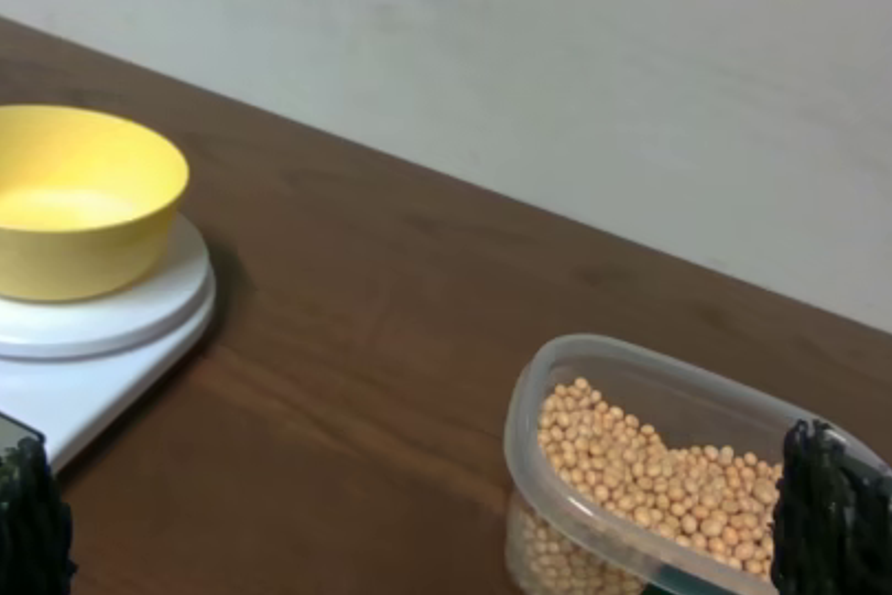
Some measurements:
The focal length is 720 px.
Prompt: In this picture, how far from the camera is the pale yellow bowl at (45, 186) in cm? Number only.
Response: 35.5

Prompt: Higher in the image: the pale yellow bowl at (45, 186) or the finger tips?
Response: the pale yellow bowl at (45, 186)

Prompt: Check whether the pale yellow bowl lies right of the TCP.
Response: no

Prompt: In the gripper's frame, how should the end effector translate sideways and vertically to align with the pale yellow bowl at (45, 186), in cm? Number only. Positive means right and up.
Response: [-18.3, -4.2]

